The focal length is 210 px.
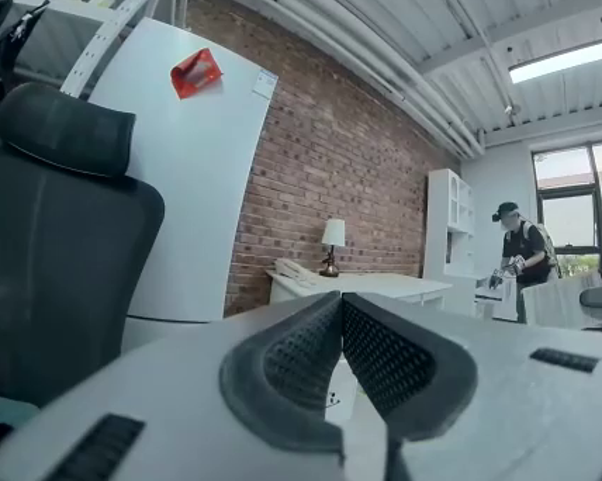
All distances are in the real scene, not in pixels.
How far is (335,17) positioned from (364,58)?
41.4cm

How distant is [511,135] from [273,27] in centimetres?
338.6

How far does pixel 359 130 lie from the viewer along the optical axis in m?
1.563

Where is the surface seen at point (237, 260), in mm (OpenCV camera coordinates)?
(-361, 120, 1224)

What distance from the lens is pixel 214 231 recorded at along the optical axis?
0.583 meters

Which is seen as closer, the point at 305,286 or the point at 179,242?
the point at 179,242

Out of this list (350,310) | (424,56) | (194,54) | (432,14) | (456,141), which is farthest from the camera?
(456,141)

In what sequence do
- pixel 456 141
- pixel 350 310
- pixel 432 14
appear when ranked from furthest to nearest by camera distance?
pixel 456 141
pixel 432 14
pixel 350 310

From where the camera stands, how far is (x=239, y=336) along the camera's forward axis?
0.079 m

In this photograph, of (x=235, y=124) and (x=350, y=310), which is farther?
(x=235, y=124)

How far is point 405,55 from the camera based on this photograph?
1.398 metres

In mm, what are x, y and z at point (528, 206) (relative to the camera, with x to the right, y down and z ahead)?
(2975, -281, 1850)

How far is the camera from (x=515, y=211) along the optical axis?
131.5 centimetres

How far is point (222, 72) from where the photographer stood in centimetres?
51.2

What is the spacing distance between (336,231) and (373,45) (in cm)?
158.6

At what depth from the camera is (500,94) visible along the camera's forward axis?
1437 mm

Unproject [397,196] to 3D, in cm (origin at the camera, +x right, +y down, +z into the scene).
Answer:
(92.2, -40.4, 186.4)

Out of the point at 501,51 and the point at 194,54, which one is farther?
the point at 501,51

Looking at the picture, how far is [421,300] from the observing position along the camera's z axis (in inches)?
47.80

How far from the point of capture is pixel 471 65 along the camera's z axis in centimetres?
122.4

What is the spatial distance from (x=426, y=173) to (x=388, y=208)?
34.93 inches

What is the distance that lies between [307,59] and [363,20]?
68.7 cm

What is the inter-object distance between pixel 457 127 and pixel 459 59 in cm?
95.3
